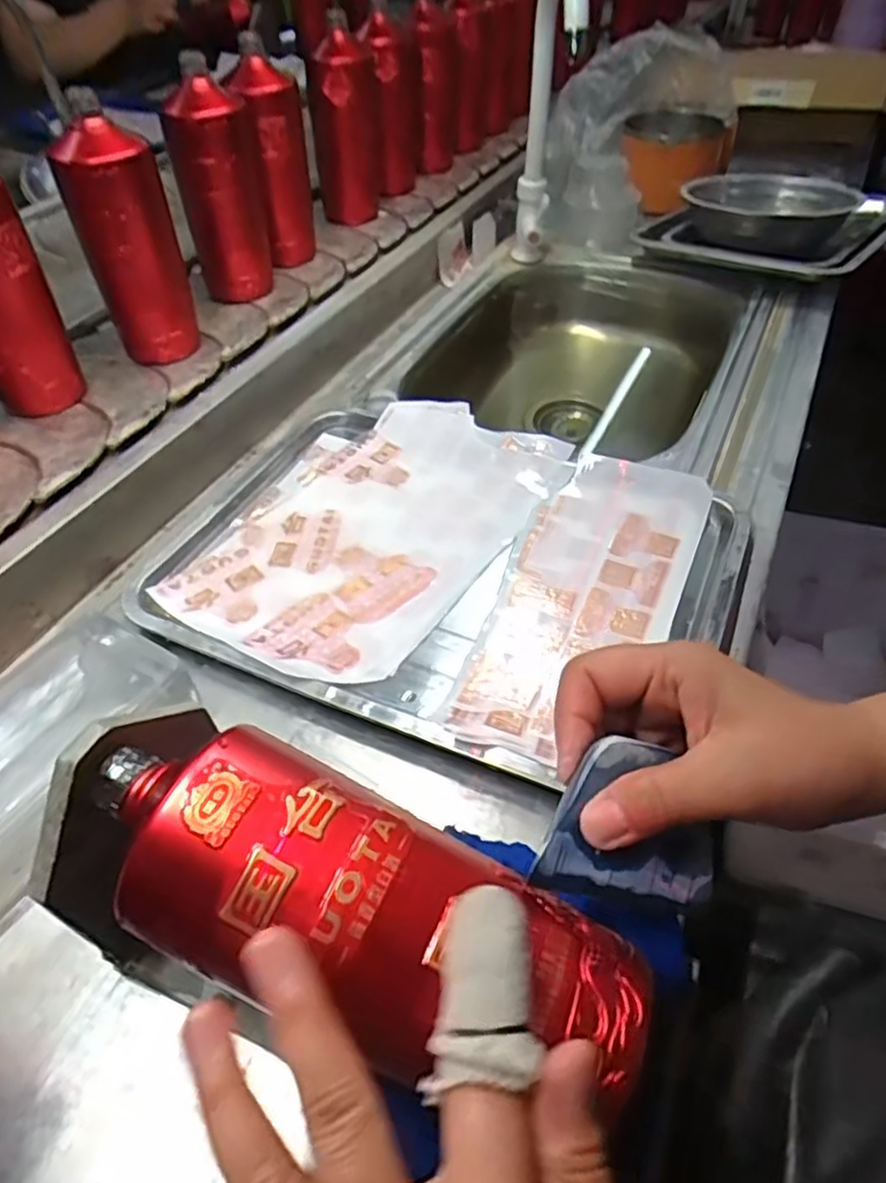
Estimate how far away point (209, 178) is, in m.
0.672
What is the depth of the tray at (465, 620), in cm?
49.9
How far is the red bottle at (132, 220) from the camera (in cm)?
62.6
